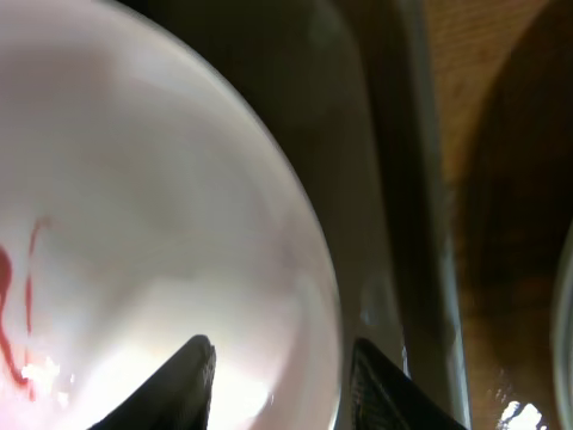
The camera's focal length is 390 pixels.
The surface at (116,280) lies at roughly 12.3 centimetres from the camera.
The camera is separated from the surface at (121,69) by 10.7 centimetres.
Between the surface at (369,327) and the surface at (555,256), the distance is 5.5 centimetres.
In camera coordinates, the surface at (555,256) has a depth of 10.7 centimetres.
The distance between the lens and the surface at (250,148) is 10.9 centimetres.
